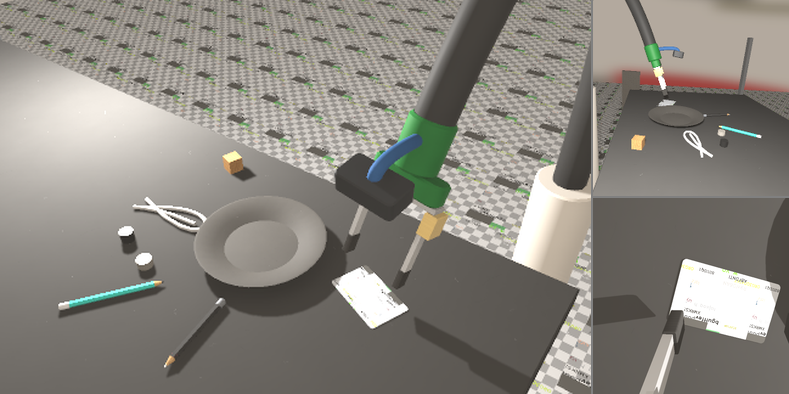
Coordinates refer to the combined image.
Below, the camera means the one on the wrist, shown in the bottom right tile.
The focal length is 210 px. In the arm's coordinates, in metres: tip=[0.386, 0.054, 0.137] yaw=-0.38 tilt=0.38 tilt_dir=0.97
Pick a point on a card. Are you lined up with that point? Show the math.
Card: at (725, 301)
Where the gripper would land: (727, 309)
Offset right in the image ≈ -0.002 m
Offset up in the image ≈ 0.008 m
Image right, in the arm's axes = (cos(yaw), sin(yaw)) = (cos(-0.38), sin(-0.38)) = (0.929, -0.371)
Image up, in the arm's axes = (-sin(yaw), cos(yaw)) = (0.371, 0.929)
Move = offset right · image right + offset up · image up = -0.002 · (0.929, -0.371) + 0.008 · (0.371, 0.929) = (0.001, 0.008) m
Target = tip + move = (0.386, 0.054) + (0.001, 0.008) = (0.387, 0.062) m
Length of the move = √(0.001² + 0.008²) = 0.008 m
Lined up (within 0.02 m)? 0.008 < 0.02, so yes
